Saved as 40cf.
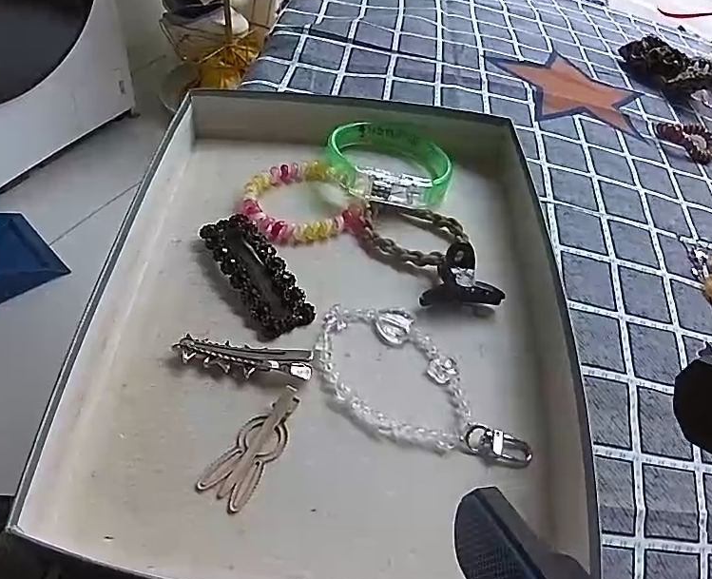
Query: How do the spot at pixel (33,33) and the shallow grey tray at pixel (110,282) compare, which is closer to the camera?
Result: the shallow grey tray at pixel (110,282)
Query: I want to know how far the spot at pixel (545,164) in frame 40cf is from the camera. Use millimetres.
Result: 396 millimetres
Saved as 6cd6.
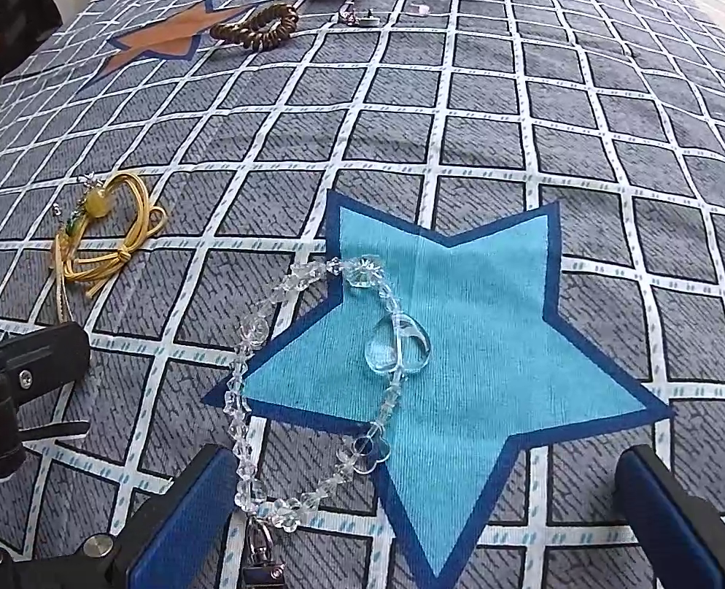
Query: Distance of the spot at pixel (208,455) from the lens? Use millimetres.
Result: 100 millimetres
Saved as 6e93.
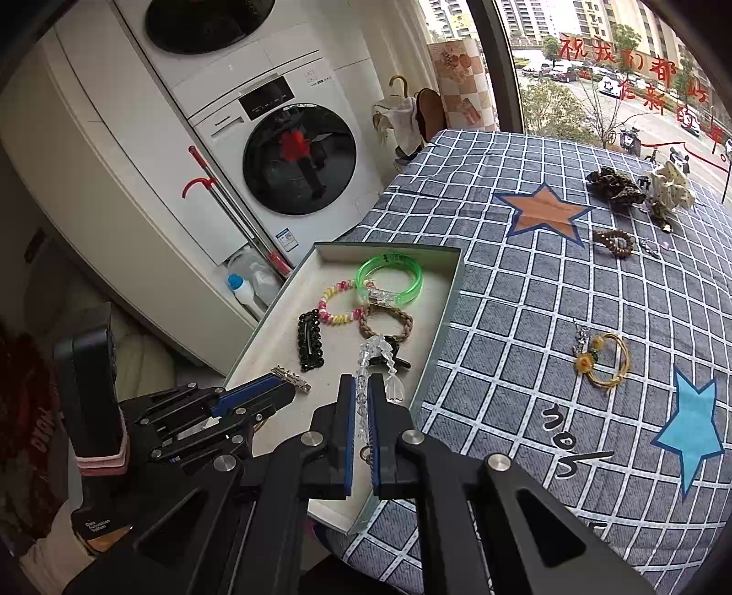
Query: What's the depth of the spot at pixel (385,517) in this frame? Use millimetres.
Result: 187 millimetres
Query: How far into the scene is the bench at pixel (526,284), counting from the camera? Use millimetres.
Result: 265 millimetres
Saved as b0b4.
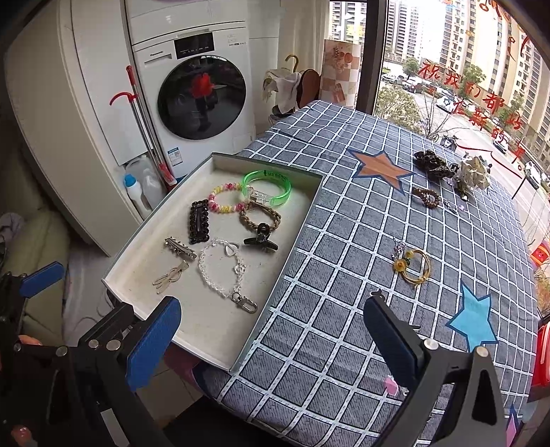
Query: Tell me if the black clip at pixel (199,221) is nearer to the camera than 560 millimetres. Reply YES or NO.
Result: YES
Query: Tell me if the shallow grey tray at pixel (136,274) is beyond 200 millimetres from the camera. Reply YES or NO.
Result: YES
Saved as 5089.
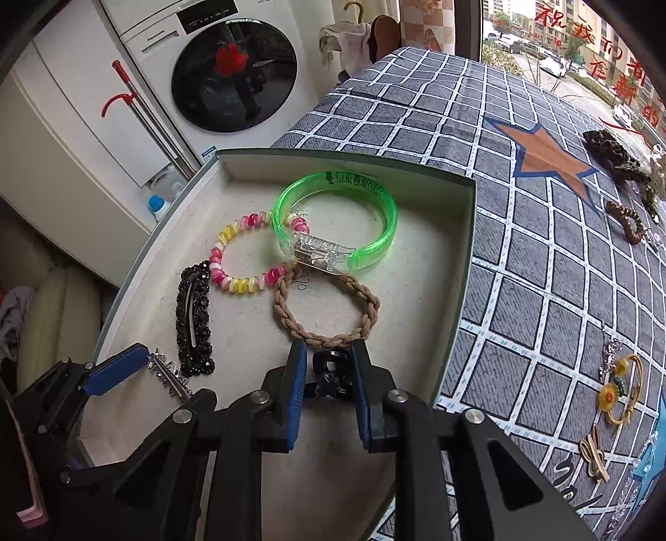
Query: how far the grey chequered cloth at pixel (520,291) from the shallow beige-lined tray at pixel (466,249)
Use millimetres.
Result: 55 millimetres
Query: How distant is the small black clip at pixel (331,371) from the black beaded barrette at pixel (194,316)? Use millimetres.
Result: 95 millimetres
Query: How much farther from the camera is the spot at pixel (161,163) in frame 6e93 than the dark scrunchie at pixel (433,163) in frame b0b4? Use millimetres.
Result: 379 millimetres
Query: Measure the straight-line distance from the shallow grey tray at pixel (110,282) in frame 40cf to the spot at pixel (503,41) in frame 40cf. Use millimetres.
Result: 460 millimetres
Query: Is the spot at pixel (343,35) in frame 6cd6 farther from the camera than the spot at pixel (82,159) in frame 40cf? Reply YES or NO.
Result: NO
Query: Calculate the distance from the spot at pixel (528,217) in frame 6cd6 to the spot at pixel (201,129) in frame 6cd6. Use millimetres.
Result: 159 millimetres
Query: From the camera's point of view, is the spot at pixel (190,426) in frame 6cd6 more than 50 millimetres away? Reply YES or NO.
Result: YES
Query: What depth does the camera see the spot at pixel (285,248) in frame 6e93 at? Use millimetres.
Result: 1244 millimetres
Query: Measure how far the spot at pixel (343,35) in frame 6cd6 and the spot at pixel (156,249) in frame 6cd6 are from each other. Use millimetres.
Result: 177 millimetres
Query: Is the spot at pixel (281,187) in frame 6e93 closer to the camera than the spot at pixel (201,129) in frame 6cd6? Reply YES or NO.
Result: NO
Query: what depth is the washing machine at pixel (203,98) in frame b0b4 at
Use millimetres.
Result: 968 millimetres
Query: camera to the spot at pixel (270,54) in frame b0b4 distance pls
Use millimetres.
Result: 1054 millimetres
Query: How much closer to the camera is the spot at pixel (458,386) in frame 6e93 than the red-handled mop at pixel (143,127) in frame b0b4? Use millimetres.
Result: 529 millimetres
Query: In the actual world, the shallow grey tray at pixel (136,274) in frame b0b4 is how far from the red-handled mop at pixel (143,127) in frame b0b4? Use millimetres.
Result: 808 millimetres
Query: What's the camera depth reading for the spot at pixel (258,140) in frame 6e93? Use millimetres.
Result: 889 millimetres
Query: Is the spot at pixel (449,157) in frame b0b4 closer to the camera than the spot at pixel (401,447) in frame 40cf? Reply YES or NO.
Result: NO
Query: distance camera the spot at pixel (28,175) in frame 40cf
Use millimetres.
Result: 1175 millimetres
